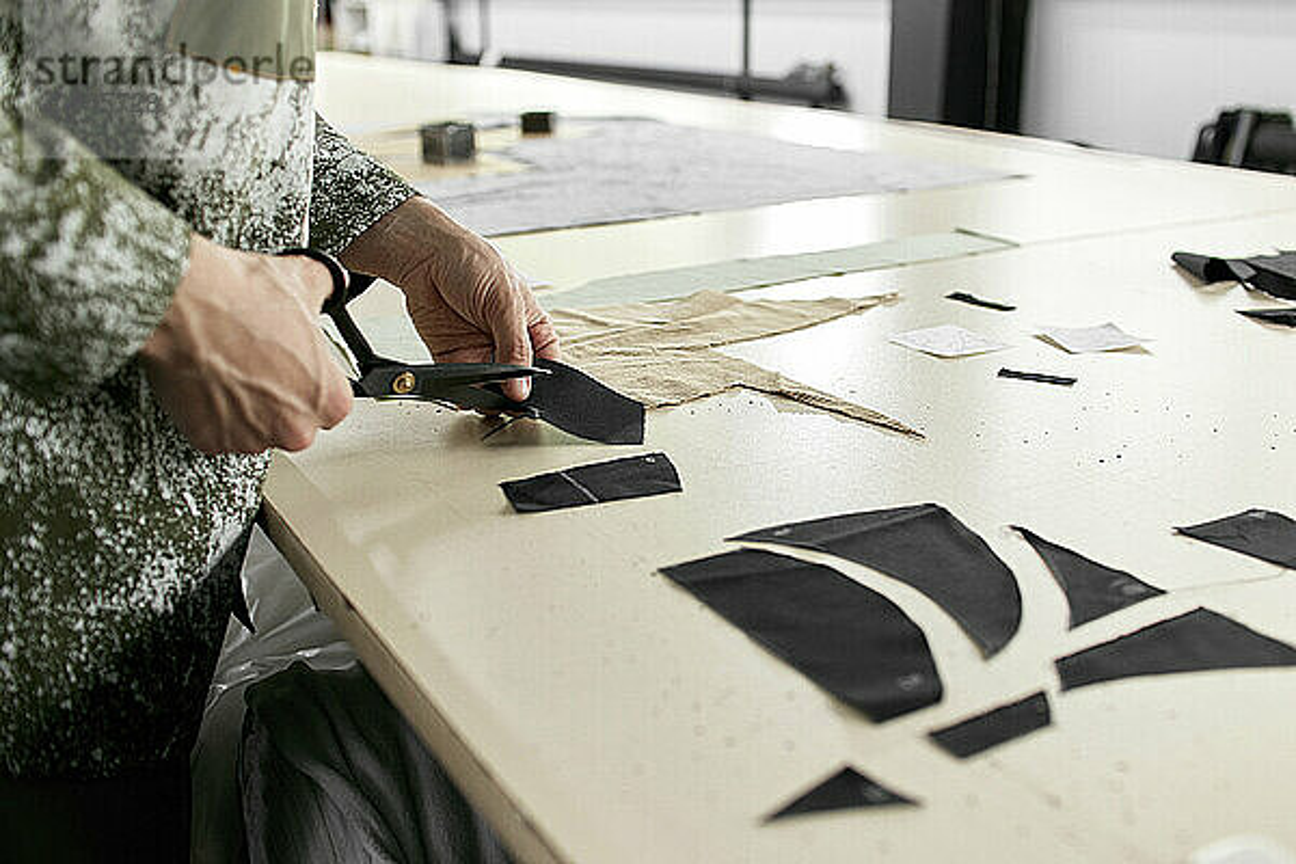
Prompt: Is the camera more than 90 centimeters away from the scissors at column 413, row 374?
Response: Yes.

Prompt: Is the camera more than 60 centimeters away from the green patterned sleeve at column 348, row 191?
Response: Yes.

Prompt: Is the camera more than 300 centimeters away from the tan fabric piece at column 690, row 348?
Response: No.

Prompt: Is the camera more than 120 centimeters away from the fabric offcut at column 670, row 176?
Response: Yes.

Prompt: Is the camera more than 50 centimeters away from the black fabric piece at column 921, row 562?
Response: Yes.

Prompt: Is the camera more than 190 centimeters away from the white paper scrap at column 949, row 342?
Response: No.

